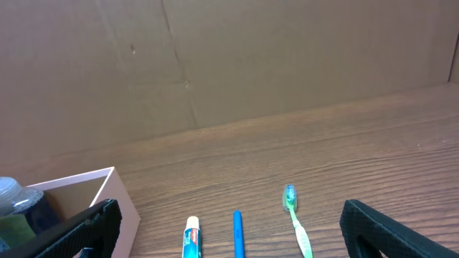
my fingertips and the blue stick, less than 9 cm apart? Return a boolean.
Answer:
false
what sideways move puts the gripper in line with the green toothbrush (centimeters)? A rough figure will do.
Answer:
right 9 cm
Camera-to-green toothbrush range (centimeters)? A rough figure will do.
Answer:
roughly 32 cm
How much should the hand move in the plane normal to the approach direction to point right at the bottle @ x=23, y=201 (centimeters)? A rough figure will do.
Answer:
left 26 cm, down 14 cm
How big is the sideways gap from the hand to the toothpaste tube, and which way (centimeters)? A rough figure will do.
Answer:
left 5 cm
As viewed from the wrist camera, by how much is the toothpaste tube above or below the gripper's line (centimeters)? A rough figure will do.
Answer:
down 18 cm
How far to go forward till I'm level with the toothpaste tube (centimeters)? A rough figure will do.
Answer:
roughly 14 cm
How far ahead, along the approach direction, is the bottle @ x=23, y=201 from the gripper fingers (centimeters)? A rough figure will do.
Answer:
roughly 16 cm
